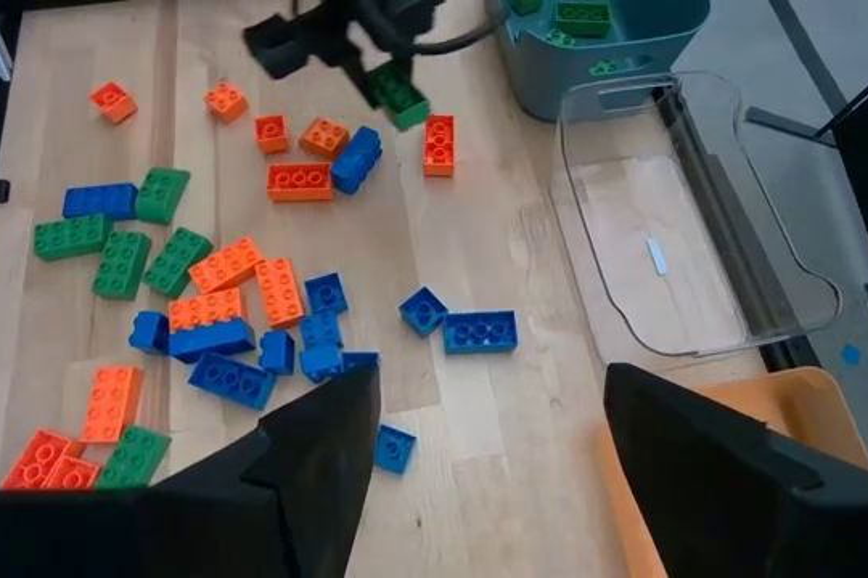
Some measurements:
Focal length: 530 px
| left/right shift for the green block @ (131,466) (inches; count right as positive) | -10.5 |
| left/right shift for the blue block @ (233,379) (inches; count right as positive) | -7.7 |
| left/right shift for the orange block @ (119,378) (inches; count right as positive) | -11.5 |
| fingertip advance needed to reach the blue block @ (233,379) (inches) | 11.6 |
